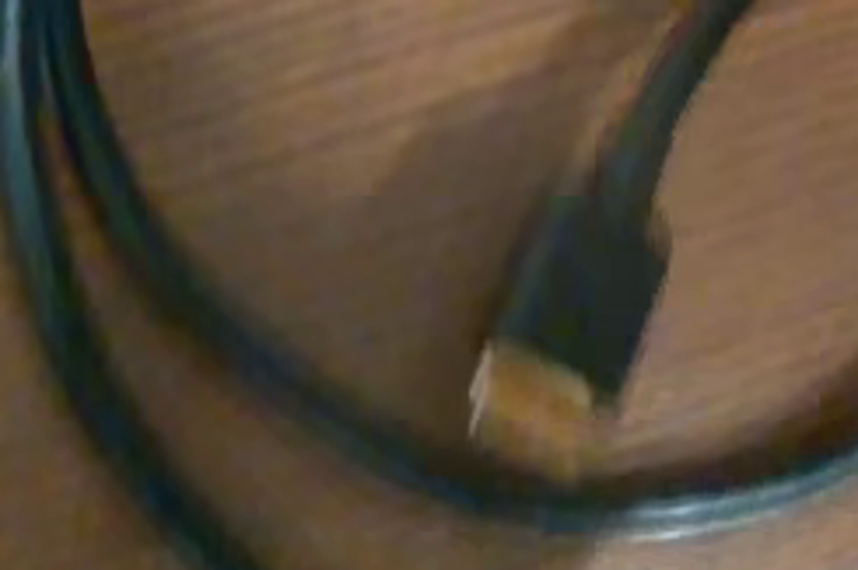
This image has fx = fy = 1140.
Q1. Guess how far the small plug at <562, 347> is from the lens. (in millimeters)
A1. 125

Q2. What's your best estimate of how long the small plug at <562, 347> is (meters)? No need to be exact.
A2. 0.03

